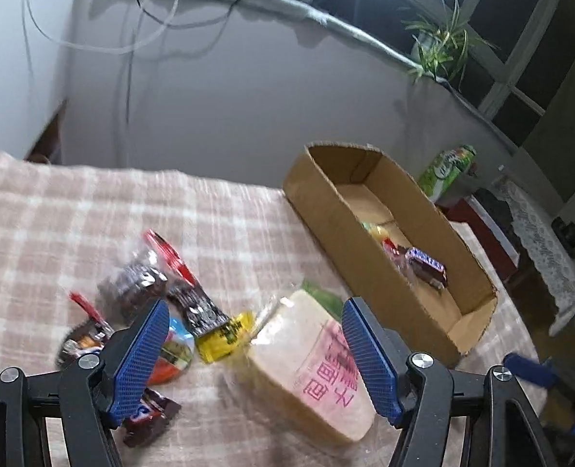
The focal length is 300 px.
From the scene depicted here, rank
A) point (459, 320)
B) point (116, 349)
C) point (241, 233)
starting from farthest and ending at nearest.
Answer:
point (459, 320) > point (241, 233) > point (116, 349)

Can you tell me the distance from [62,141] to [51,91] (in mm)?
210

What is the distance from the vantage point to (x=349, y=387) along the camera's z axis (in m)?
0.173

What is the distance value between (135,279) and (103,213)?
0.272ft

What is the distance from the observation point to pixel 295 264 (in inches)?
10.56

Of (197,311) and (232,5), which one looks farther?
(232,5)

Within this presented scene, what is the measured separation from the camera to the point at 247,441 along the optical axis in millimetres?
151

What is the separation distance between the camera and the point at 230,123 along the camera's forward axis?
64.8cm

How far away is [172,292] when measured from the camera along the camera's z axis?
0.193 metres

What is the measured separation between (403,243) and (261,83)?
1.495 feet

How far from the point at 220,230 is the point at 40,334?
17.0 centimetres

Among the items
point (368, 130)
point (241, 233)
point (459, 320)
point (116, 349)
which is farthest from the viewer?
point (368, 130)

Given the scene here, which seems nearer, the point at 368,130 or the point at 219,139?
the point at 219,139

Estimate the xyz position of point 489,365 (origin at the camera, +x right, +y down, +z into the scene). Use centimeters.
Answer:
(26.1, 16.8, 28.7)

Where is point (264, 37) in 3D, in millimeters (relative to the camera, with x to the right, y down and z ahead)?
(-37, -400, 514)

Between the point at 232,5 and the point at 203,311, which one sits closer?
the point at 203,311

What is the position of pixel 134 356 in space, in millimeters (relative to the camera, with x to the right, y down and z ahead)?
(-44, 37, 74)

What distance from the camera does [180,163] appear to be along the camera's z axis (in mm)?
693

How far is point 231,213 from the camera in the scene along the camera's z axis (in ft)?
0.901

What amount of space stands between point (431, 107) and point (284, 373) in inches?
33.65

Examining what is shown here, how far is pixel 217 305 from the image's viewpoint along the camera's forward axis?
0.682 feet

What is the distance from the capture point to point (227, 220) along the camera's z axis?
266 mm

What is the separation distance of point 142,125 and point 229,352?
1.940 ft
